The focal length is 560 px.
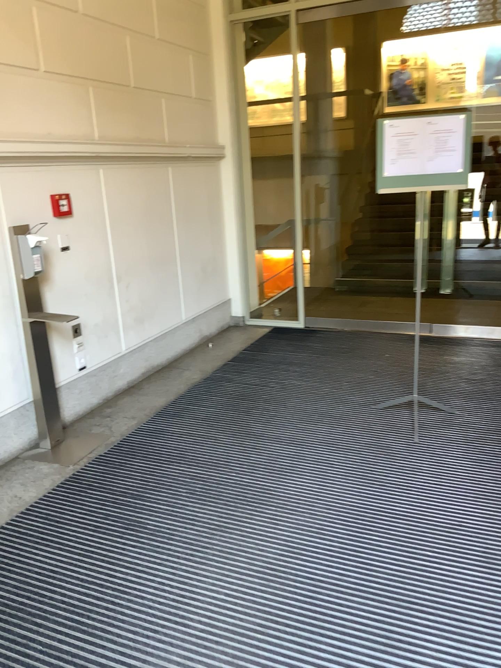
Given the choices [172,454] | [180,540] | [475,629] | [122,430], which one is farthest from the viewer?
[122,430]

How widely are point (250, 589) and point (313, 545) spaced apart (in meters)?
0.36

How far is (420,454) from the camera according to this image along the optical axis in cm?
308

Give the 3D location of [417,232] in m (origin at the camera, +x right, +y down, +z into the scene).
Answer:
(0.98, -0.55, 3.24)

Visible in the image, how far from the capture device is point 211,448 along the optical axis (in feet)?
10.8

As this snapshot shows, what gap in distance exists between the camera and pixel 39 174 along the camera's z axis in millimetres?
3311

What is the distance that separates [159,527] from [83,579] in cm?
42

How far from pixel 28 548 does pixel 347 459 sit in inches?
65.0

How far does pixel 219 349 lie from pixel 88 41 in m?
2.57

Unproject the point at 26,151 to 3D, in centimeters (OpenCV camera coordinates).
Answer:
(-127, -100, 317)

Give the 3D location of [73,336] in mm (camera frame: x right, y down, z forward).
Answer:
(-1168, 66, 3691)

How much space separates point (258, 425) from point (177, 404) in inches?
26.9

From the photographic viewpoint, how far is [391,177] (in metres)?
3.14

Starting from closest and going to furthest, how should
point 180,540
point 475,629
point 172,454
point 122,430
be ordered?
point 475,629 < point 180,540 < point 172,454 < point 122,430

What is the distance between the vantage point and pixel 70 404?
374 cm

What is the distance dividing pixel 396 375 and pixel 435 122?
1.94 metres

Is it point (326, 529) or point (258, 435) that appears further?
point (258, 435)

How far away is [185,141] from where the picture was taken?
15.7 feet

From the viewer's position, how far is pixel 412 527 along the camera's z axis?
2469 millimetres

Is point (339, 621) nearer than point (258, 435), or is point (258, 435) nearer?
point (339, 621)

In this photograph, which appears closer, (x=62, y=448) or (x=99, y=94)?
(x=62, y=448)

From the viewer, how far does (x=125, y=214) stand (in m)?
4.10

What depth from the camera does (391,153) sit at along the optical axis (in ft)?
10.2
